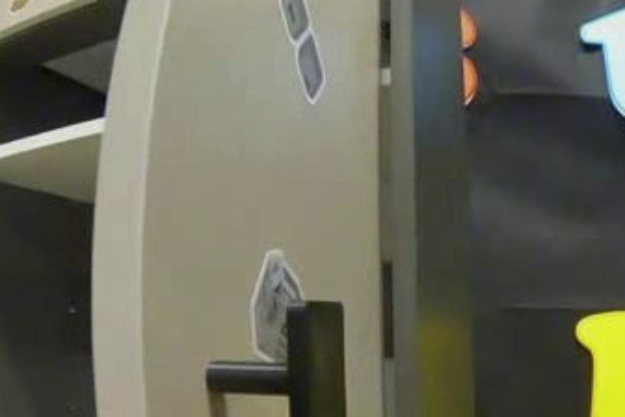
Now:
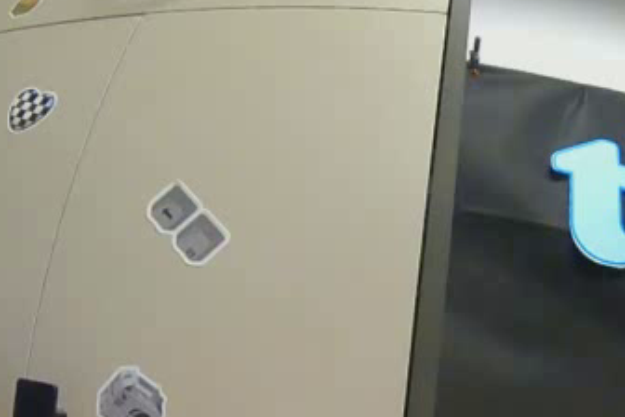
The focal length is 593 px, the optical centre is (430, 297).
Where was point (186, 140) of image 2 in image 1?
hidden
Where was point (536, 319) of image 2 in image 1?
[594, 193]
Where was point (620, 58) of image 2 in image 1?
out of view
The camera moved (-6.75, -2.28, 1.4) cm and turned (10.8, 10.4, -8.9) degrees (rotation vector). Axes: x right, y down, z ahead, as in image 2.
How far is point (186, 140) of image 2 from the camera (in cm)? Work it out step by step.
Match in image 1: hidden, so can't triangulate
Estimated depth: about 36.8 cm
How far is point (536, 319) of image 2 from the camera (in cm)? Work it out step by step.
Match in image 1: (594, 193)
Lens distortion: too large to triangulate
Estimated depth: about 96.0 cm
